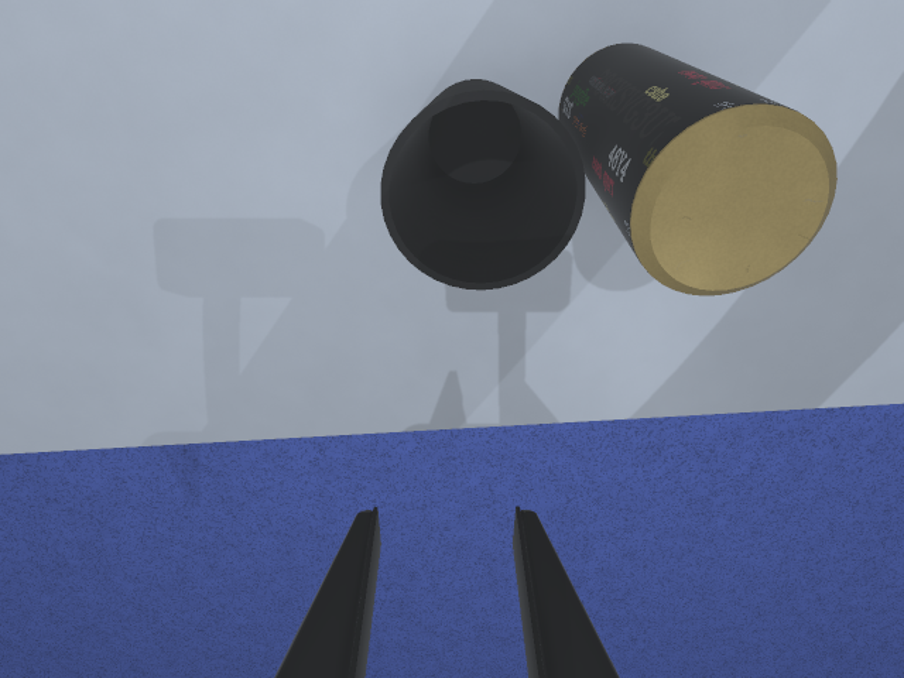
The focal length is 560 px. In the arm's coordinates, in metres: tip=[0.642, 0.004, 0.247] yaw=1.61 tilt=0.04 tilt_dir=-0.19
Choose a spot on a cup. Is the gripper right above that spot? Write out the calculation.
Cup: pixel (482, 187)
Going straight down, the gripper lands at: (450, 205)
Error right in the picture ~ 0.015 m
Error up in the picture ~ 0.013 m
Picture right, in the arm's axes = (cos(yaw), sin(yaw)) = (cos(1.61), sin(1.61)) = (-0.039, 0.999)
Picture up, in the arm's axes = (-sin(yaw), cos(yaw)) = (-0.999, -0.039)
Move = error right * picture right + error up * picture up = 0.015 * (-0.039, 0.999) + 0.013 * (-0.999, -0.039) = (-0.014, 0.014) m
New position = tip + move = (0.642, 0.004) + (-0.014, 0.014) = (0.628, 0.018) m
Distance to move = sqrt((-0.014)**2 + 0.014**2) = 0.01980 m
Lined up (within 0.02 m)? 0.01980 < 0.02, so yes
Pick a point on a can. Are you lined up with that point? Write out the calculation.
Can: pixel (698, 168)
Going straight down, the gripper lands at: (450, 205)
Error right in the picture ~ 0.062 m
Error up in the picture ~ 0.061 m
Picture right, in the arm's axes = (cos(yaw), sin(yaw)) = (cos(1.61), sin(1.61)) = (-0.039, 0.999)
Picture up, in the arm's axes = (-sin(yaw), cos(yaw)) = (-0.999, -0.039)
Move = error right * picture right + error up * picture up = 0.062 * (-0.039, 0.999) + 0.061 * (-0.999, -0.039) = (-0.063, 0.060) m
New position = tip + move = (0.642, 0.004) + (-0.063, 0.060) = (0.579, 0.064) m
Distance to move = sqrt((-0.063)**2 + 0.060**2) = 0.087 m
Lined up (within 0.02 m)? 0.087 >= 0.02, so no
